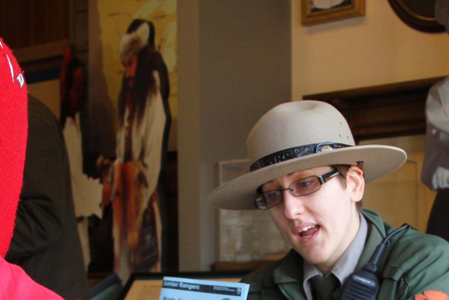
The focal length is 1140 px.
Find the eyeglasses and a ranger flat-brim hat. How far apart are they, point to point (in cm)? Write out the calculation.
Eyeglasses: pixel (294, 188), depth ≈ 213.4 cm
Ranger flat-brim hat: pixel (302, 150), depth ≈ 209.2 cm
Offset across the image ≈ 6.7 cm
Depth offset = 213.4 − 209.2 = 4.2 cm
Distance = √(offset across the image² + depth offset²) = √(6.7² + 4.2²) = 7.9 cm
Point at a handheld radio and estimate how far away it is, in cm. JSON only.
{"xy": [364, 285], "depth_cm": 204.7}
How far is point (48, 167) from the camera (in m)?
3.043
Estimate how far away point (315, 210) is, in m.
2.126
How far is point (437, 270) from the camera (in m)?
2.004
